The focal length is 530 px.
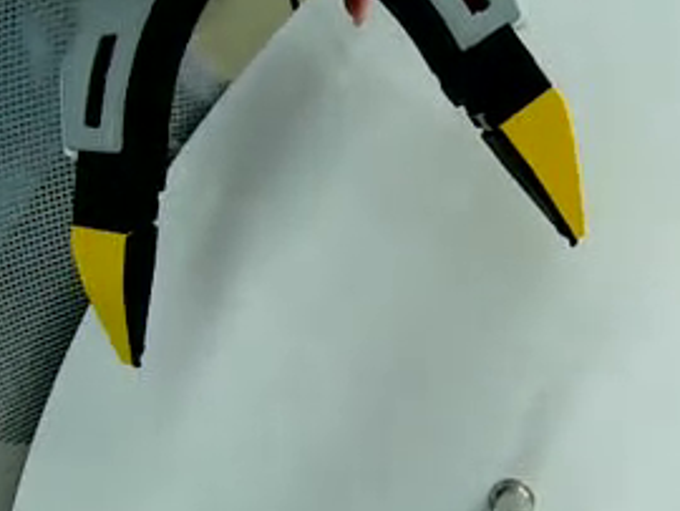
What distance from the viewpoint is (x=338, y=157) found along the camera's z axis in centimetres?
23.7

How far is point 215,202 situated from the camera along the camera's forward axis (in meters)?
0.250

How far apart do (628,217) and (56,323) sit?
0.314 m

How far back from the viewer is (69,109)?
14.0 cm

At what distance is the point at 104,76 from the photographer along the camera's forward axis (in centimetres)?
13.5

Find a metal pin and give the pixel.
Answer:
(512, 499)

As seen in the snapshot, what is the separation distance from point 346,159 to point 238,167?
0.179 feet

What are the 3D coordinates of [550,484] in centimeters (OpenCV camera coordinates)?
(7.4, 8.5, 17.3)

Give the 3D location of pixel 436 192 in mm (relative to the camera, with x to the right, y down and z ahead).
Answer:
(40, -26, 219)

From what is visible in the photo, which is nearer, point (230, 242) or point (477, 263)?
point (477, 263)

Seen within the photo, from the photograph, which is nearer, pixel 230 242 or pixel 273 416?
pixel 273 416

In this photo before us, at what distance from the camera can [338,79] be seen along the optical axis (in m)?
0.251

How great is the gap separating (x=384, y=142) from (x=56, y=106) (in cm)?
18.1

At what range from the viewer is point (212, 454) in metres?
0.217

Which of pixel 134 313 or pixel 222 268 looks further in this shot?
pixel 222 268

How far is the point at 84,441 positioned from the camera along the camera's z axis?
9.45 inches

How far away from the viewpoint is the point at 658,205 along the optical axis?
18.9cm
